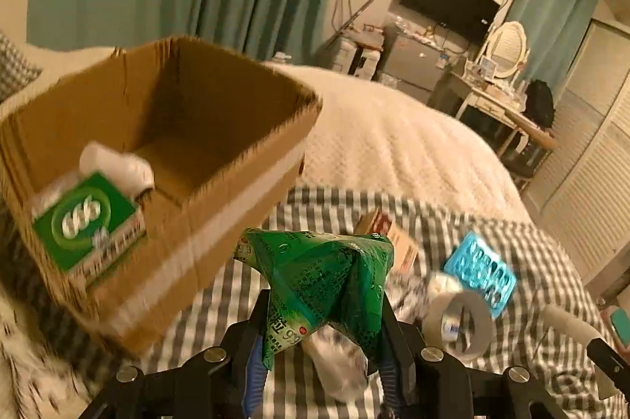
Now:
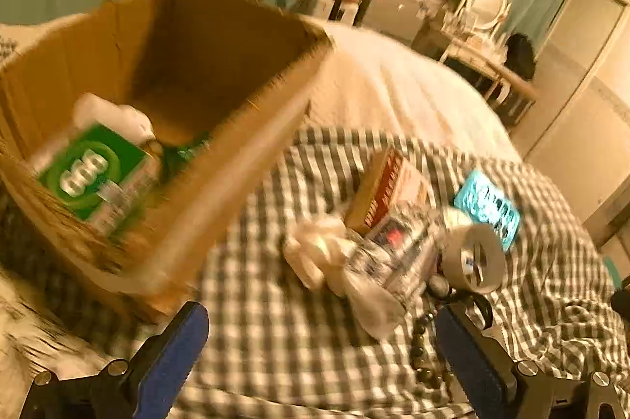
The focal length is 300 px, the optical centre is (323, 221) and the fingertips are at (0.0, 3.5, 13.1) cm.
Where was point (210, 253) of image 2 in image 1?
[193, 303]
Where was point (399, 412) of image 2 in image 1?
out of view
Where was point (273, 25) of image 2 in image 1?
[268, 84]
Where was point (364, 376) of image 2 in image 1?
out of view
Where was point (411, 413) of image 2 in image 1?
out of view
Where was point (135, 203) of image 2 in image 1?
[122, 251]
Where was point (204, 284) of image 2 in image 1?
[185, 332]
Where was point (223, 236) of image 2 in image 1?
[209, 288]
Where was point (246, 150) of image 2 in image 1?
[230, 208]
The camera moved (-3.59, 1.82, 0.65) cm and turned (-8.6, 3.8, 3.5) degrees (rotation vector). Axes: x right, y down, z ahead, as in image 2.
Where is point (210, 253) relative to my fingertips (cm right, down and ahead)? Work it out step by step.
Same point in image 1: (193, 303)
Lens distortion: too large to triangulate
Depth by eye ≈ 24.9 cm
Right of the camera ≈ -9.9 cm
Down from the camera ≈ 2.8 cm
From the fingertips = (right, down, depth) - fingertips = (-9.9, 2.8, 24.9) - (0.0, 3.5, 13.1) = (-9.9, -0.7, 11.8) cm
Would the fingertips close on that exact spot? no
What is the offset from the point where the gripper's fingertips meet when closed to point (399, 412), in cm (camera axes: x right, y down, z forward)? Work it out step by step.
Same point in image 1: out of view, so can't triangulate
Depth by eye ≈ 20.6 cm
Right of the camera ≈ 6.4 cm
Down from the camera ≈ 15.9 cm
From the fingertips = (right, down, depth) - fingertips = (6.4, 15.9, 20.6) - (0.0, 3.5, 13.1) = (6.4, 12.4, 7.5) cm
Would the fingertips close on that exact spot? no
